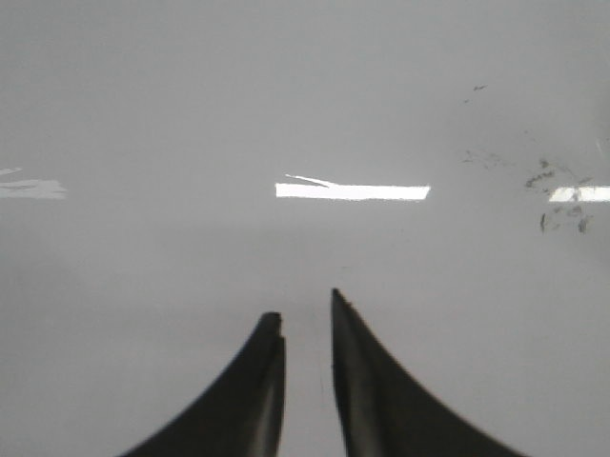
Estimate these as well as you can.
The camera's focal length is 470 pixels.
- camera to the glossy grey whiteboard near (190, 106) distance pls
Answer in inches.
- About 15.2 in from the camera.
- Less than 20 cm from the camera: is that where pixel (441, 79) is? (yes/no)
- no
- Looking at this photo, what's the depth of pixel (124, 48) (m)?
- Depth: 0.385 m.
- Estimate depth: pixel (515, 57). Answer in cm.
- Approximately 38.2 cm.
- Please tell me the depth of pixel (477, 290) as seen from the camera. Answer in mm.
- The depth is 382 mm.
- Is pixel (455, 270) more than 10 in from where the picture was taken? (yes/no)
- yes
